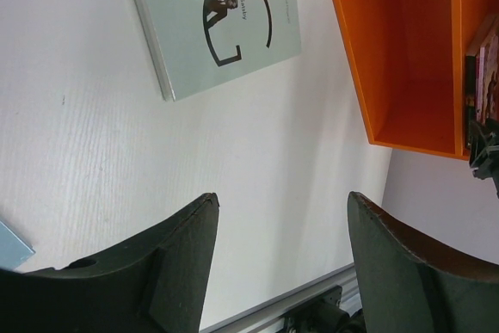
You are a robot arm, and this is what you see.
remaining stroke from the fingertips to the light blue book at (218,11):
0.26 metres
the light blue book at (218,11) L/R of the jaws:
Left
